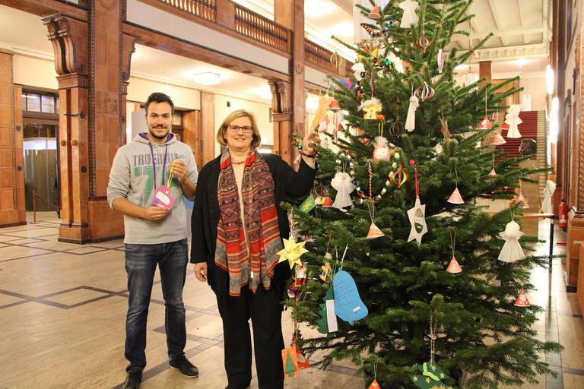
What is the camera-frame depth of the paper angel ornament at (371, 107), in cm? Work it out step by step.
Edge pixels: (358, 108), (382, 108)
True span parallel to the image plane ≈ 10.1 cm
Span in pixels = 382 - 358 = 24 px
Focal length ≈ 450 px
Depth = focal length × true span / span in pixels = 450 × 10.1 / 24 = 189.4 cm
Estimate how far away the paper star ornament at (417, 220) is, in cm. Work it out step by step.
Edge pixels: (418, 196), (418, 245)
True span parallel to the image plane ≈ 18.8 cm
Span in pixels = 245 - 196 = 49 px
Depth = focal length × true span / span in pixels = 450 × 18.8 / 49 = 172.7 cm
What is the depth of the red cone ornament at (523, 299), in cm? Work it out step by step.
Edge pixels: (522, 289), (522, 307)
True span parallel to the image plane ≈ 7.5 cm
Span in pixels = 307 - 289 = 18 px
Depth = focal length × true span / span in pixels = 450 × 7.5 / 18 = 187.5 cm
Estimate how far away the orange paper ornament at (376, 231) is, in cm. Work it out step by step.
Edge pixels: (366, 234), (384, 234)
True span parallel to the image plane ≈ 6.6 cm
Span in pixels = 384 - 366 = 18 px
Depth = focal length × true span / span in pixels = 450 × 6.6 / 18 = 165.0 cm
